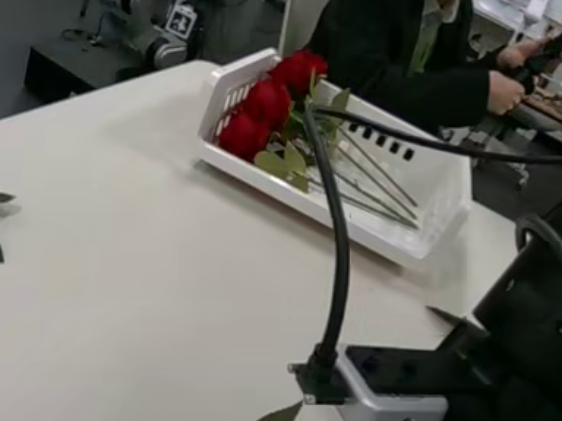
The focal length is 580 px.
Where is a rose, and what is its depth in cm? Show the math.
Pixel: (245, 138)
Endpoints: (226, 126), (263, 148)
Size in the image = √((263 − 226)² + (148 − 126)²) = 43 px
Actual size ≈ 5.7 cm
Depth = focal length × actual size / size in the image = 580 × 5.7 / 43 = 76.9 cm
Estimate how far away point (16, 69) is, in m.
2.503
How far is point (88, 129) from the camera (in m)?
0.726
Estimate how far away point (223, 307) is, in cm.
55.0
